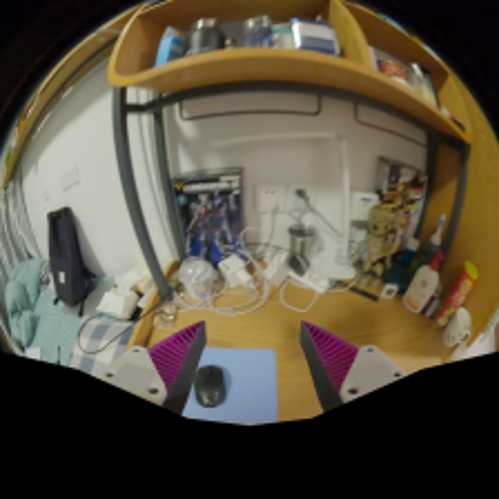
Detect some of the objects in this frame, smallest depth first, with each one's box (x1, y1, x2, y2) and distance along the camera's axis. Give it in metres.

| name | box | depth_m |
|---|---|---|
| black computer mouse | [194, 365, 225, 408] | 0.292 |
| blue mouse pad | [183, 348, 278, 423] | 0.341 |
| gold robot figurine | [354, 205, 401, 278] | 0.487 |
| blue model kit box | [172, 167, 243, 267] | 0.499 |
| white cable | [176, 278, 270, 316] | 0.510 |
| metal cup | [290, 225, 316, 274] | 0.530 |
| white power adapter | [218, 254, 254, 290] | 0.544 |

